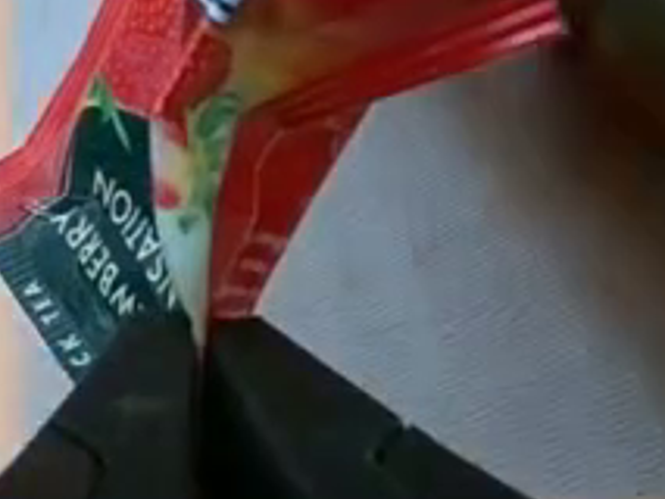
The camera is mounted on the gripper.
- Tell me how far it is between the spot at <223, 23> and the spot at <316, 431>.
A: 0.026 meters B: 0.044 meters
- B
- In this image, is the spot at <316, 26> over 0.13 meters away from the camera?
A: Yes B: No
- B
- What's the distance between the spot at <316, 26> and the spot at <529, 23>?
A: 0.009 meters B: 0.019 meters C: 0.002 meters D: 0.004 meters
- B
